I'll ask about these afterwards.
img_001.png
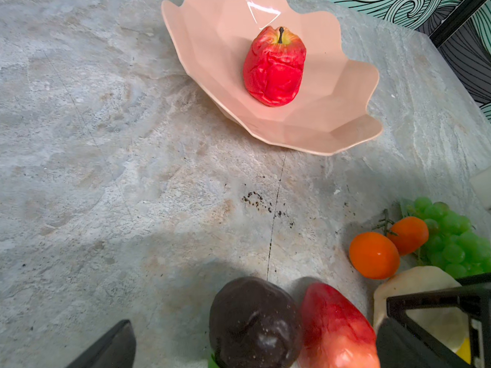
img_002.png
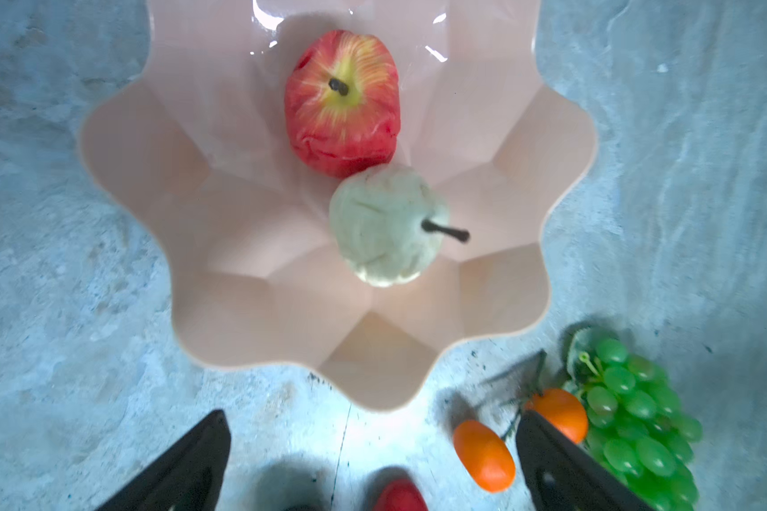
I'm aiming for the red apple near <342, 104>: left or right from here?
left
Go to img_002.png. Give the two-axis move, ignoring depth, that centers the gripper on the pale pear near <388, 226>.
right 9 millimeters / up 35 millimeters
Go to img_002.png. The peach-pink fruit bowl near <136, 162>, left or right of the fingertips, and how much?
left 110 millimeters
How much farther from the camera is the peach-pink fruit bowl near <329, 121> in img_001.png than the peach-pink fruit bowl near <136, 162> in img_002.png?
162 millimeters
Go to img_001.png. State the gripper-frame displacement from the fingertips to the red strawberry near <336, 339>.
right 55 millimeters / down 71 millimeters / forward 44 millimeters
